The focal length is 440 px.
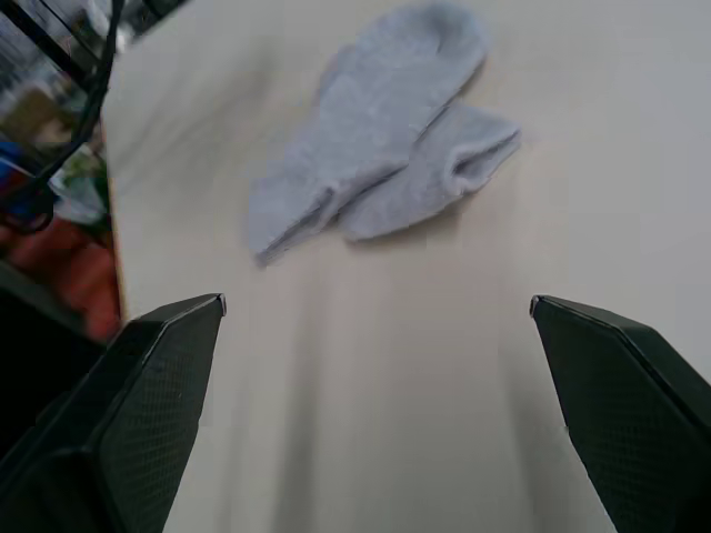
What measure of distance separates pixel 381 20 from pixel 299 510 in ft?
0.918

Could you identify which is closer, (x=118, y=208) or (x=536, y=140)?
(x=536, y=140)

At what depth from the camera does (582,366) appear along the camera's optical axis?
0.081 metres

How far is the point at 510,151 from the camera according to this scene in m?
0.182

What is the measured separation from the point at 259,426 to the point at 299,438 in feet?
0.061

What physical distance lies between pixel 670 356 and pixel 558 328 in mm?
27

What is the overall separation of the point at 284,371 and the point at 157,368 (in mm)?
109

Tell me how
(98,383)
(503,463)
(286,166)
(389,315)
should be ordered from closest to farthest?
(98,383) < (503,463) < (389,315) < (286,166)

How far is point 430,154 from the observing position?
0.201 metres

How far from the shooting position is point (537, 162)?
6.92 inches

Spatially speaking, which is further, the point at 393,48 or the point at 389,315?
the point at 393,48

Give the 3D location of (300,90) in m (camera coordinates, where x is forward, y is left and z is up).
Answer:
(0.303, 0.038, 0.121)

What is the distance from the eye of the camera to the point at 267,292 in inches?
7.96

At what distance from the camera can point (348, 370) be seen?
0.162m

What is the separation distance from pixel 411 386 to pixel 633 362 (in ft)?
0.288

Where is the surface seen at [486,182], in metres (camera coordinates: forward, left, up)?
(0.179, -0.054, 0.033)

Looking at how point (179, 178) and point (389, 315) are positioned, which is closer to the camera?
point (389, 315)

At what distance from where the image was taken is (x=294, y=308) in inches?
7.47

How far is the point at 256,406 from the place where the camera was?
0.170 metres

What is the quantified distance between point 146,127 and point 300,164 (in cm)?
21.3

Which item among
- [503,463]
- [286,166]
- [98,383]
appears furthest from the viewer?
[286,166]

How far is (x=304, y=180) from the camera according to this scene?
237 mm

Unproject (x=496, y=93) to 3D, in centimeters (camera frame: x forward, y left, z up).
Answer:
(21.1, -6.9, 8.3)
